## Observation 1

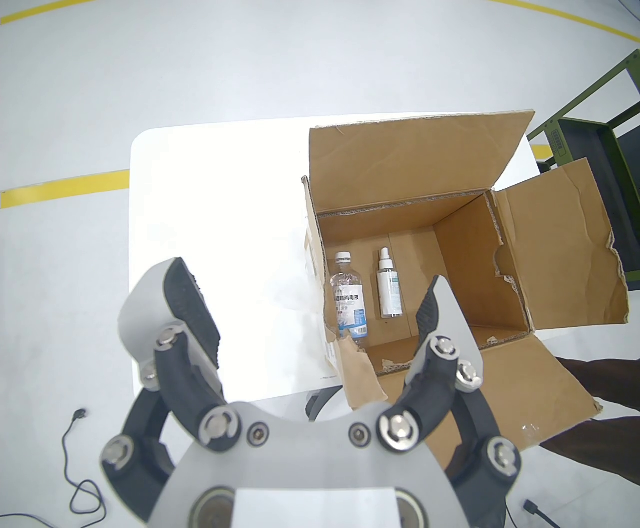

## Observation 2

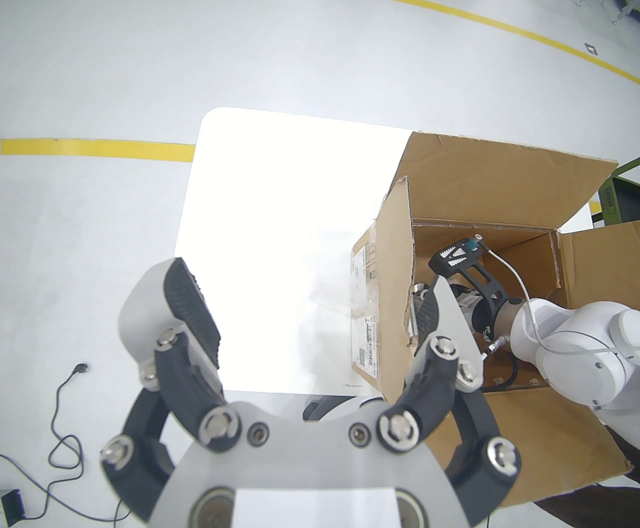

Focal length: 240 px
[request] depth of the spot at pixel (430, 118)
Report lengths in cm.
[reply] The spot at pixel (430, 118) is at a depth of 133.7 cm.
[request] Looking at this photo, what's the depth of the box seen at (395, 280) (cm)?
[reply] The box seen at (395, 280) is at a depth of 24.8 cm.
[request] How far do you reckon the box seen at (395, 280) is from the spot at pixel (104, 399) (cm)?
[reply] The 3D distance between the box seen at (395, 280) and the spot at pixel (104, 399) comes to 127.3 cm.
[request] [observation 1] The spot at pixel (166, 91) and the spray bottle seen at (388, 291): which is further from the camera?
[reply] Of the spot at pixel (166, 91) and the spray bottle seen at (388, 291), the one sitting further away is the spot at pixel (166, 91).
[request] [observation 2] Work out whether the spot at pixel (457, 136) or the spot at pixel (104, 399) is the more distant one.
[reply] Of the spot at pixel (457, 136) and the spot at pixel (104, 399), the more remote from the camera is the spot at pixel (104, 399).
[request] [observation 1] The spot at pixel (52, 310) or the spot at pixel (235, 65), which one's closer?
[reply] The nearer to the camera, of the spot at pixel (235, 65) and the spot at pixel (52, 310), is the spot at pixel (52, 310).
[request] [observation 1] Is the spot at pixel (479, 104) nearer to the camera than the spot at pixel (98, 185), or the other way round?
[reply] Of the spot at pixel (98, 185) and the spot at pixel (479, 104), the camera is closer to the spot at pixel (98, 185).
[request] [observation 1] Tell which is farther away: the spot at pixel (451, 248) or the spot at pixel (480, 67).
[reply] Looking at the spot at pixel (451, 248) and the spot at pixel (480, 67), the one further back is the spot at pixel (480, 67).
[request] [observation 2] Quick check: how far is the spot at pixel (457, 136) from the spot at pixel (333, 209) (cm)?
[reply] Measured in 3D, the distance from the spot at pixel (457, 136) to the spot at pixel (333, 209) is 28.6 cm.
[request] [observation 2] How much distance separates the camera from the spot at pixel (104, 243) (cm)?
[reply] The spot at pixel (104, 243) is at a depth of 105.1 cm.
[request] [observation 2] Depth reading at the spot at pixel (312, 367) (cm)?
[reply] The camera sees the spot at pixel (312, 367) at a depth of 44.5 cm.
